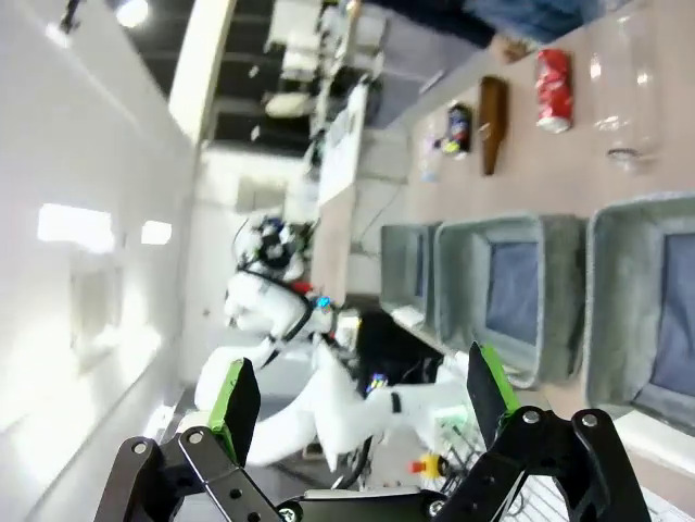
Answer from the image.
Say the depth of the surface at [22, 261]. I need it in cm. 192.3 centimeters
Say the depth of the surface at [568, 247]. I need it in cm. 43.9 centimeters
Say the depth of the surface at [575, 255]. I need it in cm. 44.4 centimeters
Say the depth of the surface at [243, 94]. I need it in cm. 524.9 centimeters
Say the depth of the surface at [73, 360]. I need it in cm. 258.9 centimeters
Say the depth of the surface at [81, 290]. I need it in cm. 275.9 centimeters
